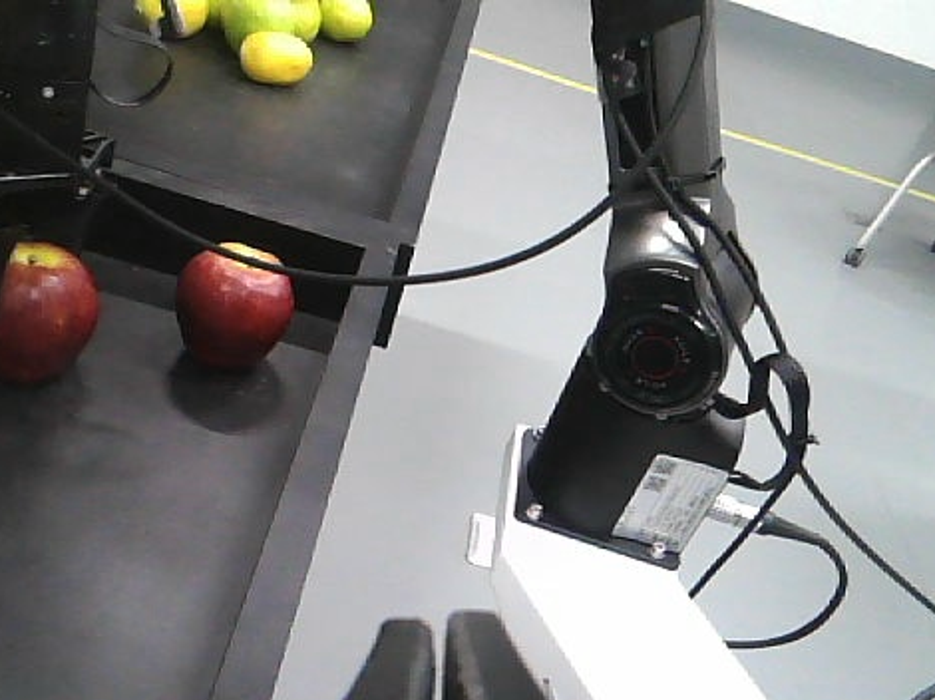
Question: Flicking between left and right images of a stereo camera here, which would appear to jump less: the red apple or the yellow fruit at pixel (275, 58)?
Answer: The yellow fruit

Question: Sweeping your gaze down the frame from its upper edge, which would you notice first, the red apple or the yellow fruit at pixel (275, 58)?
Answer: The yellow fruit

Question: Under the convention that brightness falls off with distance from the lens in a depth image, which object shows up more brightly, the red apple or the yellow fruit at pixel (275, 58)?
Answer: The red apple

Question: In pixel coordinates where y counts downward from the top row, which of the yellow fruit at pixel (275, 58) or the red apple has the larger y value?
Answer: The red apple

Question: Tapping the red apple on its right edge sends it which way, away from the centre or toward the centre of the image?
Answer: Away from the centre

